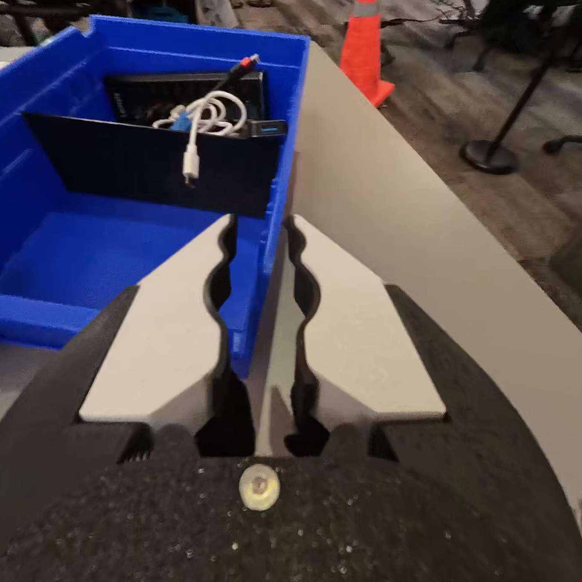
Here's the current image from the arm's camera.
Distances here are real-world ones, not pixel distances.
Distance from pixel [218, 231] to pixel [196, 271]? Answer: 2.3 cm
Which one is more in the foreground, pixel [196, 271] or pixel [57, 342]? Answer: pixel [196, 271]
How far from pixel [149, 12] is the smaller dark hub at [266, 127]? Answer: 218.2 cm
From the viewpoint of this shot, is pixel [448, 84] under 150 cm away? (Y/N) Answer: N
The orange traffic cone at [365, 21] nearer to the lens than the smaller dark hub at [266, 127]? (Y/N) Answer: N
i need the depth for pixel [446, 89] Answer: 198.8 cm
